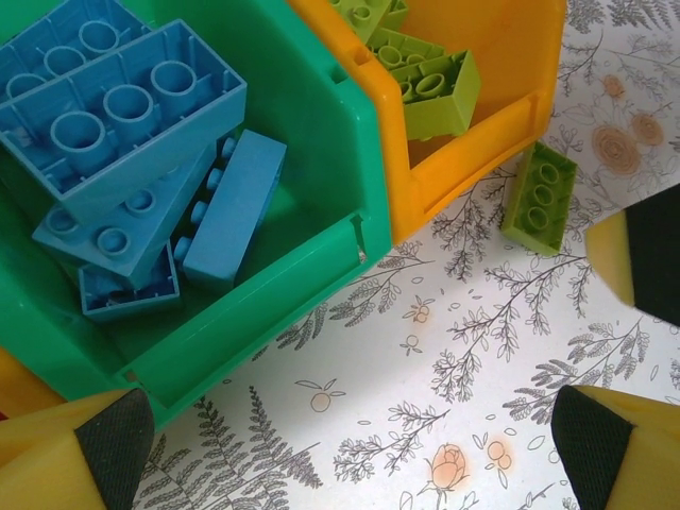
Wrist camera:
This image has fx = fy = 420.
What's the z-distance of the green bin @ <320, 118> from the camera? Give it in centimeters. Roughly 14.6 cm.
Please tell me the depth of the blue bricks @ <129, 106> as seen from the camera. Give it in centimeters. Roughly 12.4 cm.
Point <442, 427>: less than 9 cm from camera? No.
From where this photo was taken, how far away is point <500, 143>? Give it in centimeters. Roughly 20.2 cm.
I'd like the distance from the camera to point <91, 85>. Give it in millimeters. Roughly 122 mm.
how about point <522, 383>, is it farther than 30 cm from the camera No.
